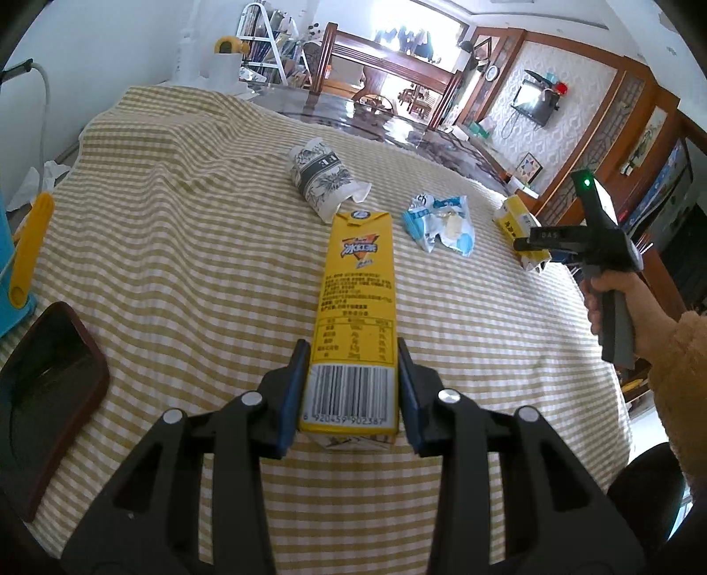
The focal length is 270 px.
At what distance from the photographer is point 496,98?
295.8 cm

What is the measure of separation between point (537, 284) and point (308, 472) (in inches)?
13.97

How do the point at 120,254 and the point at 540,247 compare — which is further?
the point at 540,247

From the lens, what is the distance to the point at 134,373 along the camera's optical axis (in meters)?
0.112

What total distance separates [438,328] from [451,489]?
17.1cm

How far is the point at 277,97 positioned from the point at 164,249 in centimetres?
49.6

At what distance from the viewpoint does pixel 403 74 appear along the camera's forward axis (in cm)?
61.3

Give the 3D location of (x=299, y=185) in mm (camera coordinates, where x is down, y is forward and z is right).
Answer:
(-89, 250, -50)

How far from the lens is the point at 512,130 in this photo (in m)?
2.708

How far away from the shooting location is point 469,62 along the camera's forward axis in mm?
3453

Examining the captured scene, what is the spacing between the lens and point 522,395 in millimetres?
188

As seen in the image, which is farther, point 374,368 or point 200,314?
point 200,314

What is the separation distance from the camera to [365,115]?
547mm

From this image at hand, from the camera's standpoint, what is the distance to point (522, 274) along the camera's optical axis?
312mm

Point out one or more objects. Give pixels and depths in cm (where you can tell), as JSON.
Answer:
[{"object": "yellow drink carton", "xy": [354, 319], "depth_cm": 10.8}, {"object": "crushed patterned paper cup", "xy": [325, 177], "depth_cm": 23.1}, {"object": "dark tray", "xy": [49, 389]}, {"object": "fuzzy tan sleeve", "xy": [681, 367]}, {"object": "checked cloth", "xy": [177, 266], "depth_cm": 15.5}]

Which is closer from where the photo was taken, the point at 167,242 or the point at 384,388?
the point at 384,388

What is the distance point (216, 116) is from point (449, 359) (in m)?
0.392

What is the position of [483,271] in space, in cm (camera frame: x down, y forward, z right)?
(-0.6, 27.9, 14.7)
